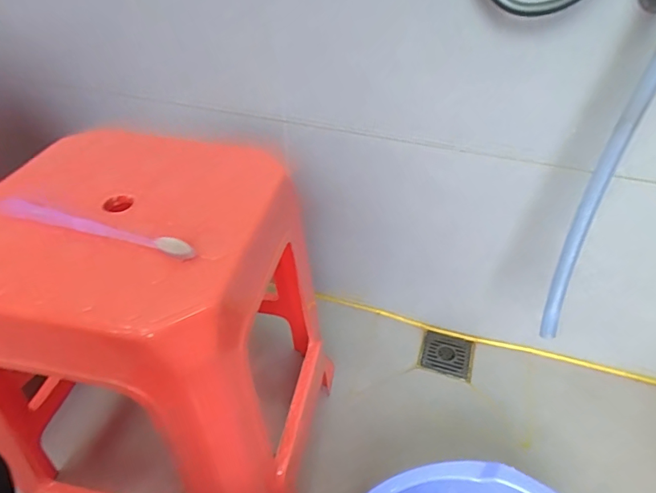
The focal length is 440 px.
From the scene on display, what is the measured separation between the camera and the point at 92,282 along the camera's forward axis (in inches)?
13.53

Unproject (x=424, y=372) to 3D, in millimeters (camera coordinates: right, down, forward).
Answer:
(179, 233, 807)

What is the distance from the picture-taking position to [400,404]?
0.767 meters

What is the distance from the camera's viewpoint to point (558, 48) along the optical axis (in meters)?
0.526

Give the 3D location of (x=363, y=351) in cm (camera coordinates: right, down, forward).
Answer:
(6.8, 20.1, 83.6)

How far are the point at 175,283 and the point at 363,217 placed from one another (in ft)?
1.589

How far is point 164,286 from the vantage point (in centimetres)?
33.8

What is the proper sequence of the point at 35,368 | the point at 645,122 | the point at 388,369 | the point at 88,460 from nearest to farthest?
the point at 35,368 < the point at 645,122 < the point at 88,460 < the point at 388,369

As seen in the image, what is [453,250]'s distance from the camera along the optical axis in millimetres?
769

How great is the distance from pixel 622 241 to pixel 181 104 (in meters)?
0.729

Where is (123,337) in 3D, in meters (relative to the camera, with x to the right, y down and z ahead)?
(-0.146, 0.065, 0.319)

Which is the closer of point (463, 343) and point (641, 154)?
point (641, 154)

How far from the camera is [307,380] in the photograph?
599mm

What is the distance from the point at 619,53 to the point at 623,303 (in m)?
0.406

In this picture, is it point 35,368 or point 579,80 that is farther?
point 579,80

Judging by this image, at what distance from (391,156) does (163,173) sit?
0.362 metres

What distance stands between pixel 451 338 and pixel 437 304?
0.080m

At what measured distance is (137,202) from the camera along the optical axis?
1.383 feet

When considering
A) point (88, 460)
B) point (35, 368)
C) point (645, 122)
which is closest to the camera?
point (35, 368)

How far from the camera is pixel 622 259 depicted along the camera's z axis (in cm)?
66.2

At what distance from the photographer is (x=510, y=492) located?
0.540 m

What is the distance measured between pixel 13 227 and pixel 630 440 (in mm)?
879
